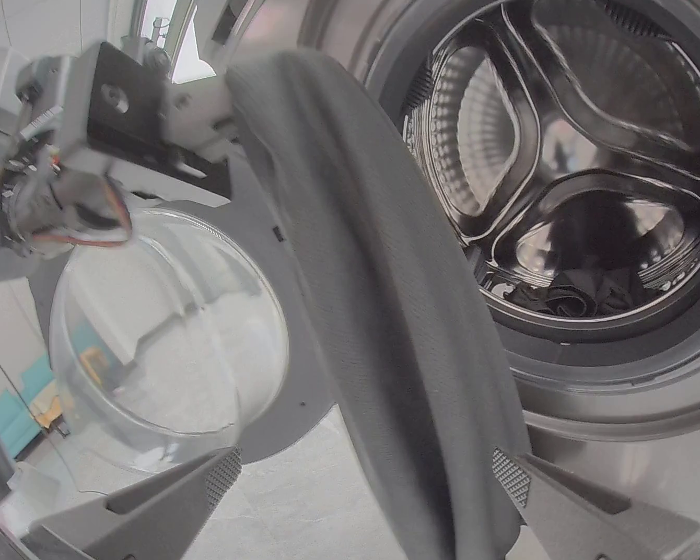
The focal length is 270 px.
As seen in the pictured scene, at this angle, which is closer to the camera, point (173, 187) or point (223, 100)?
point (223, 100)

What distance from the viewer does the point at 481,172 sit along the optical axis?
1.429 feet

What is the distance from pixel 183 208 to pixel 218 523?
72.1 cm

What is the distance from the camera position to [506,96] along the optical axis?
33.7cm

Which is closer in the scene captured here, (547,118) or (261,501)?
(547,118)

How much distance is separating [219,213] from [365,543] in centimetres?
55.9

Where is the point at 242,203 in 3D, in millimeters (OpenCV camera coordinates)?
(-102, -74, 250)

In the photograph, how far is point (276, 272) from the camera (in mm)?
270

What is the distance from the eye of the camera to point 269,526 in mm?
434

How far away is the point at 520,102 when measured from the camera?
32.5cm

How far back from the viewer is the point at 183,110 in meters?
0.09

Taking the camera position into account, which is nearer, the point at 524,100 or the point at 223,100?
the point at 223,100

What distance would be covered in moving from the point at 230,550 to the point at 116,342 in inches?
21.11

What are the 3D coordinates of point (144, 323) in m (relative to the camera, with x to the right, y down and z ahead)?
(-0.230, 0.042, 0.260)

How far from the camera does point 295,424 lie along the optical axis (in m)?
0.33

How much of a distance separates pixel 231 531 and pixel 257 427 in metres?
0.44

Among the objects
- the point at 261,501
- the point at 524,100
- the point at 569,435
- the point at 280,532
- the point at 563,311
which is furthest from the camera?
the point at 261,501

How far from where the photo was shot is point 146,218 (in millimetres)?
237

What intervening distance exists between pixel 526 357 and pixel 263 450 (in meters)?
0.35

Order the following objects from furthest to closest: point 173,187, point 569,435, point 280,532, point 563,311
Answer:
point 280,532
point 563,311
point 569,435
point 173,187

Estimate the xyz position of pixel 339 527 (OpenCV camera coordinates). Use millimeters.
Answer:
(-24, 469, 393)

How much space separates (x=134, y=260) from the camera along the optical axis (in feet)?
0.79

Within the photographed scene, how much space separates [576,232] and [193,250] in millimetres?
545
